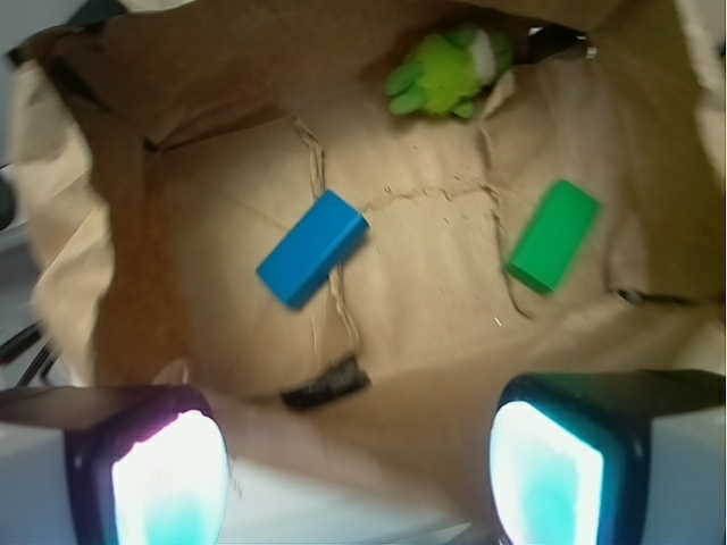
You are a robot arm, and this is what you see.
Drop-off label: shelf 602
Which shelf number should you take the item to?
Shelf 602.
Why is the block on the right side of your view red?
It isn't red; it's green.
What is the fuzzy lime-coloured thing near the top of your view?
It looks like a small plush toy.
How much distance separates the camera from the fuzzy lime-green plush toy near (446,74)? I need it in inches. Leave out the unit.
9.0
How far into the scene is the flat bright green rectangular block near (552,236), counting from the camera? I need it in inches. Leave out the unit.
9.0
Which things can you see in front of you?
A blue block, a green block, a fuzzy lime-green toy and a brown paper bag.
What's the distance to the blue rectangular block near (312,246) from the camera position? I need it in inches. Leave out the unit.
9.0
